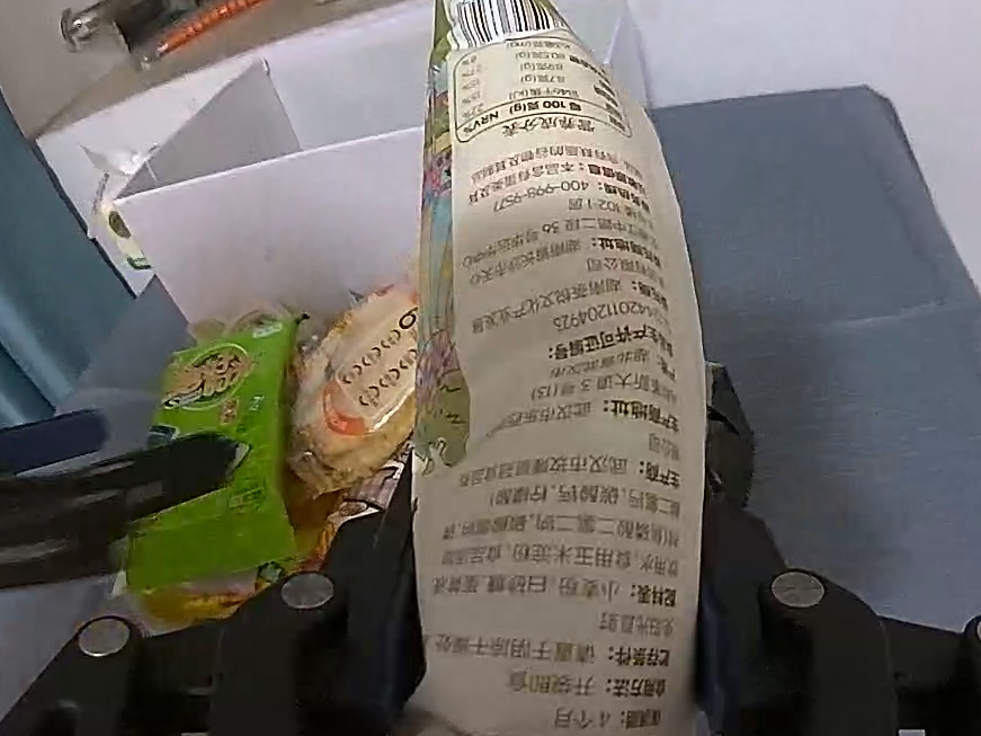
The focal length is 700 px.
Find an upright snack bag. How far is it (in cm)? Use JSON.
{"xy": [549, 406], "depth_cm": 8.1}
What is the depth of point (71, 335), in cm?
68.1
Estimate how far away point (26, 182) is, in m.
0.62
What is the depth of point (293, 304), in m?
0.37
